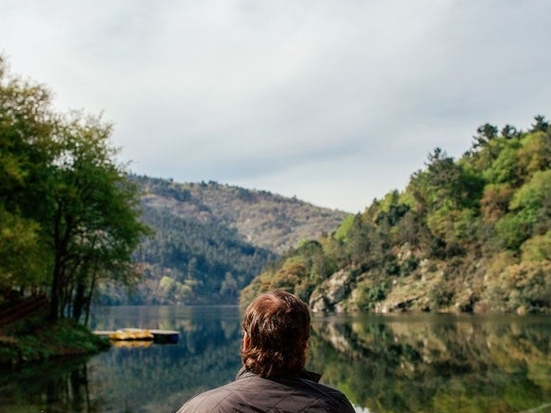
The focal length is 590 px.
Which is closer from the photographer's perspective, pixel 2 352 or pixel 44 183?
pixel 2 352

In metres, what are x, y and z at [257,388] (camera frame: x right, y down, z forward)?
(-0.08, 0.78, 2.52)

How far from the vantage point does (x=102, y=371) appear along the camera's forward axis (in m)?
29.0

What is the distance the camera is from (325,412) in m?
2.52

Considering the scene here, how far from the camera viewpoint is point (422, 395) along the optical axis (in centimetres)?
2089

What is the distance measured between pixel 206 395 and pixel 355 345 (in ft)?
132

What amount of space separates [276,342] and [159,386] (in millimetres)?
23451

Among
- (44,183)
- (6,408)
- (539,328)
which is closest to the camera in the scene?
(6,408)

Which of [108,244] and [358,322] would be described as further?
[358,322]

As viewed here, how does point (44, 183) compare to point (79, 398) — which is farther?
point (44, 183)

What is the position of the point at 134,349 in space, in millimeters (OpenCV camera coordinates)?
(-10012, 10137, 42085)

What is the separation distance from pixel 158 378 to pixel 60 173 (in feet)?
52.6

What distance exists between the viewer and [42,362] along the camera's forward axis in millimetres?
30547

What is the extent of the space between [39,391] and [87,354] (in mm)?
16421

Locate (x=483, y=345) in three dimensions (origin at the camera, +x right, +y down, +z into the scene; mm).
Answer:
(13681, 9147, 38849)

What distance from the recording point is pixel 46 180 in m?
34.9

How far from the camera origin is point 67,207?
36218 millimetres

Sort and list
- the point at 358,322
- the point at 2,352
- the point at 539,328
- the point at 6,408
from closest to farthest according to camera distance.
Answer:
the point at 6,408 → the point at 2,352 → the point at 539,328 → the point at 358,322

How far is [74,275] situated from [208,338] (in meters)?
16.2

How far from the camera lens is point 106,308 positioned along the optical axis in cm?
4555

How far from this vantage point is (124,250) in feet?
129

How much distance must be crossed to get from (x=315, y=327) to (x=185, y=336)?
1628 centimetres

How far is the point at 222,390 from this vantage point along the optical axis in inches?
102
